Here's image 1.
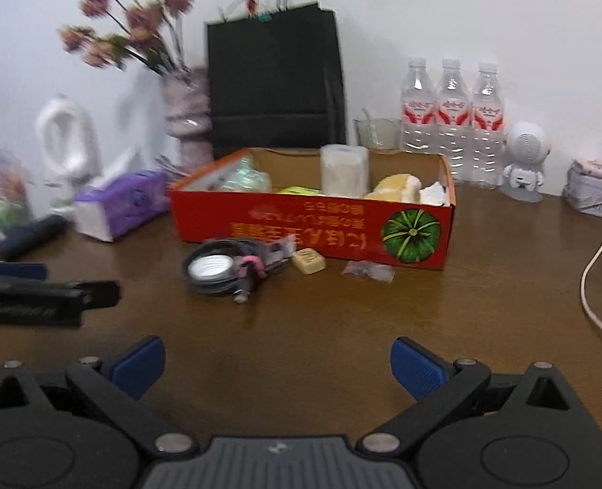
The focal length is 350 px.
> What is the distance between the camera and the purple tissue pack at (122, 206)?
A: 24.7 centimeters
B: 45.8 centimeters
B: 45.8 centimeters
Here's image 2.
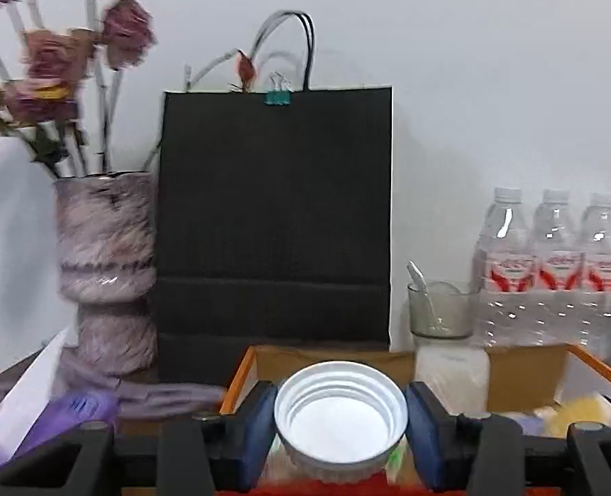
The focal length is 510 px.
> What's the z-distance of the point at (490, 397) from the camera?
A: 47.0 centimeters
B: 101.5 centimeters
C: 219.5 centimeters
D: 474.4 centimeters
A: 47.0 centimeters
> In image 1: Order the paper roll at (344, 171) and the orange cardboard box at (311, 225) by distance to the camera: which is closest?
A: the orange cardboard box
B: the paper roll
A: the orange cardboard box
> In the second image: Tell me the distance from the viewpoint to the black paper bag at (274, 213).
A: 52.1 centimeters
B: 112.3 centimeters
A: 52.1 centimeters
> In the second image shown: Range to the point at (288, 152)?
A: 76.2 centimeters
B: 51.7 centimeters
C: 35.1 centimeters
B: 51.7 centimeters
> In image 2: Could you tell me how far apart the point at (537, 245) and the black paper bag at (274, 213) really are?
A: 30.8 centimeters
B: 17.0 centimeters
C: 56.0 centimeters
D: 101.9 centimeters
A: 30.8 centimeters
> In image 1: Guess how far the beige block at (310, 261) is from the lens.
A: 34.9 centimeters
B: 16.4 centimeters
A: 34.9 centimeters
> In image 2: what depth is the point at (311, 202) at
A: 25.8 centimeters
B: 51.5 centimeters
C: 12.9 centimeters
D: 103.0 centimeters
B: 51.5 centimeters
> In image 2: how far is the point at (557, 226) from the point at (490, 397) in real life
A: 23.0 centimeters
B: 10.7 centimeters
A: 23.0 centimeters
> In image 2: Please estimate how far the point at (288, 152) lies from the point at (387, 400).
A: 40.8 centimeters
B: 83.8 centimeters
A: 40.8 centimeters
